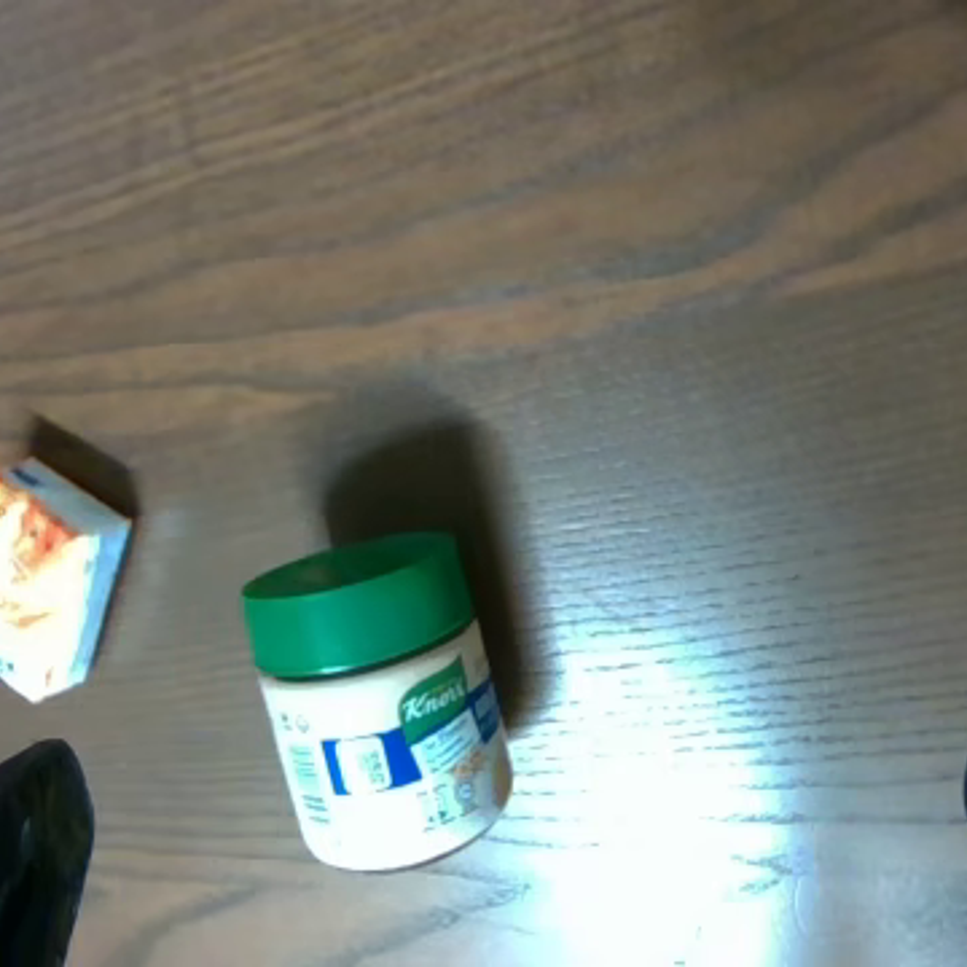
find the forward offset of the jar at pixel <361, 621> from the fingertips along the tool axis
Options: 4.8 in | 2.3 in
Answer: 4.8 in
What direction, left or right, puts the gripper in line with the jar at pixel <361, 621>?
Options: left | right
Answer: left
What's the remaining forward stroke to the box at pixel <44, 535>?
Options: 13.9 in | 26.0 in | 7.4 in
Answer: 7.4 in
Sideways move to line up with the box at pixel <44, 535>, please.
Options: left by 6.2 in | right by 6.2 in
Answer: left by 6.2 in
